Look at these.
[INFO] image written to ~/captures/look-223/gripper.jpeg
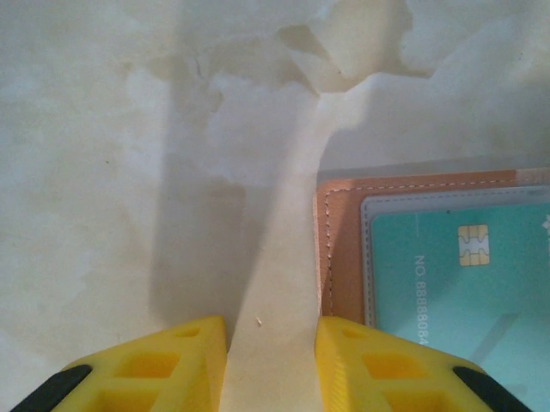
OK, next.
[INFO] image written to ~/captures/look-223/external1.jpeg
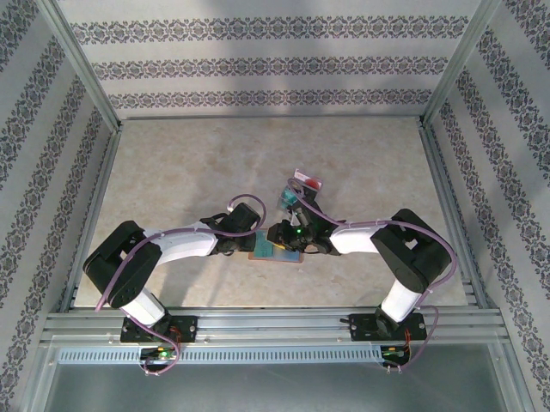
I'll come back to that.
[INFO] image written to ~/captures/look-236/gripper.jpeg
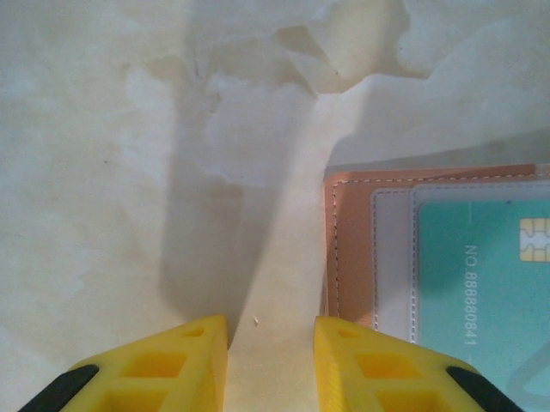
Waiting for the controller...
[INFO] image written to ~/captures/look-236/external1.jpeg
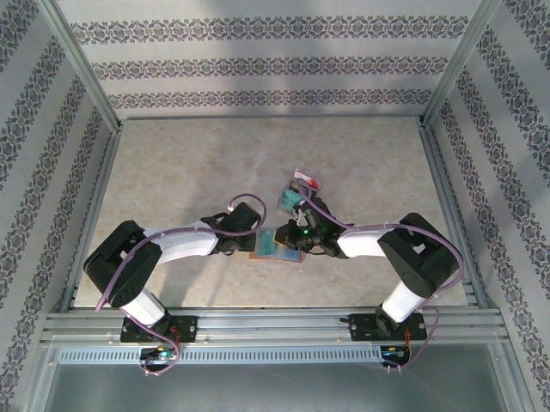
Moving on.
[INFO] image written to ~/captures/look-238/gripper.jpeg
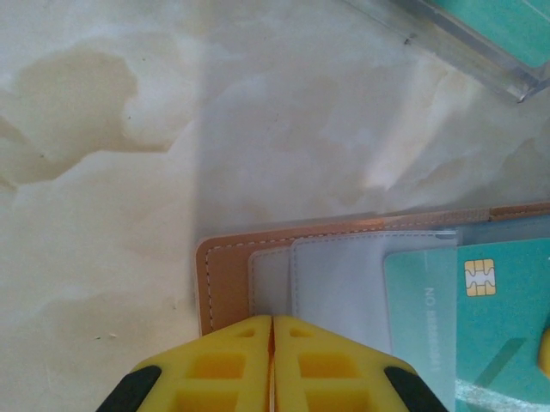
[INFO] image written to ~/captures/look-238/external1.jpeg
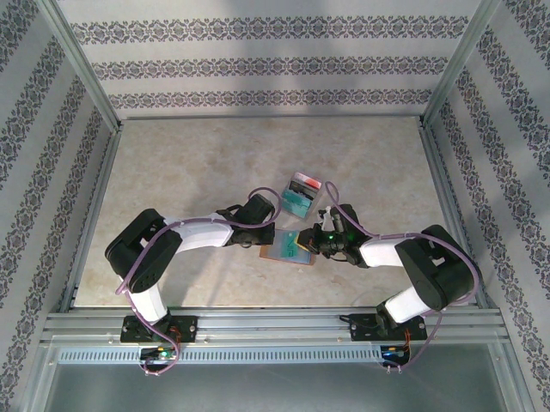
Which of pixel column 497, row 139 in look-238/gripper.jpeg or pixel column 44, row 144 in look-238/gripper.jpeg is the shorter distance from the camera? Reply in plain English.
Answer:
Pixel column 44, row 144 in look-238/gripper.jpeg is closer to the camera.
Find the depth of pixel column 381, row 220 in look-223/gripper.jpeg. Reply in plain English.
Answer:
It's about 95 millimetres away.
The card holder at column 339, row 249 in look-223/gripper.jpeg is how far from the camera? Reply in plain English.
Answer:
About 96 millimetres from the camera.
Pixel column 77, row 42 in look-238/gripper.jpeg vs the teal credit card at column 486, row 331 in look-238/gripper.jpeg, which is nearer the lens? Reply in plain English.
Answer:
I'd say pixel column 77, row 42 in look-238/gripper.jpeg.
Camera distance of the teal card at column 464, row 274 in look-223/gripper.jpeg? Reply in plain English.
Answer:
Looks like 96 millimetres.
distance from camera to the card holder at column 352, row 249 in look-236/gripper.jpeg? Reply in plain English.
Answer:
Maybe 97 millimetres.
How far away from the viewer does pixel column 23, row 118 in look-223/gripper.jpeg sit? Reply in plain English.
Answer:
That's 85 millimetres.
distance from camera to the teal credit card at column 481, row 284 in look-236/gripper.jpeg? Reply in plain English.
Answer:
The camera is 94 millimetres from the teal credit card at column 481, row 284 in look-236/gripper.jpeg.
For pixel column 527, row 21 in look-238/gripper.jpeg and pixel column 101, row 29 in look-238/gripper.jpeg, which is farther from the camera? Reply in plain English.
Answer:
Pixel column 527, row 21 in look-238/gripper.jpeg is the farther one.
